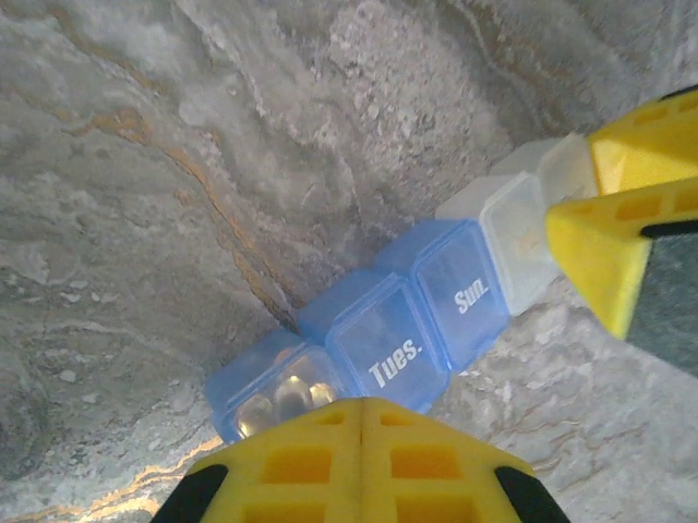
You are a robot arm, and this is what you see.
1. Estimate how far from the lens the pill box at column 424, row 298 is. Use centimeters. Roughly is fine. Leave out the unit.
11
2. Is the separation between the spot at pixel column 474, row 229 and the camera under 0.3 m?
Yes.
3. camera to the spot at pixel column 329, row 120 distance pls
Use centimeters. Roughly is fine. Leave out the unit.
12
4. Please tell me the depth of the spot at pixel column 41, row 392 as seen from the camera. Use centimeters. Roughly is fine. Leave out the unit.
9
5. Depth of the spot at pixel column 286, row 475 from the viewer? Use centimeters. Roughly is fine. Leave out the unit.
7
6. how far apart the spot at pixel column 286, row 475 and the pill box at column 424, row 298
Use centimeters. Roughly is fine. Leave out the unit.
6
